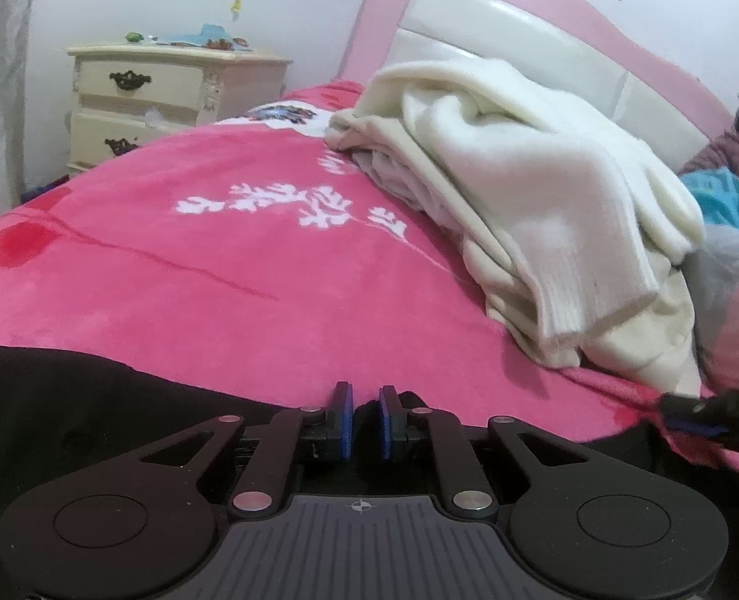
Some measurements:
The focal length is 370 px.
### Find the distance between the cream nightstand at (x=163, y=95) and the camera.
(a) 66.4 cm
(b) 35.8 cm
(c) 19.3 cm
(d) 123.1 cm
(a)

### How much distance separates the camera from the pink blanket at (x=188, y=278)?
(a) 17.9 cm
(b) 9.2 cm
(a)

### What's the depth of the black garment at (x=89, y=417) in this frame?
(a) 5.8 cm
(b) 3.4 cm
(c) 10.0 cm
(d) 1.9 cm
(c)

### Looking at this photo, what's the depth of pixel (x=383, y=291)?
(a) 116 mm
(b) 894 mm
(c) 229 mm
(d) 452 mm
(c)

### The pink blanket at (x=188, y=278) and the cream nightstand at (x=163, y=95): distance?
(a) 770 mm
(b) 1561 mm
(a)

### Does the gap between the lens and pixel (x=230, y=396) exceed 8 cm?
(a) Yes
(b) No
(a)

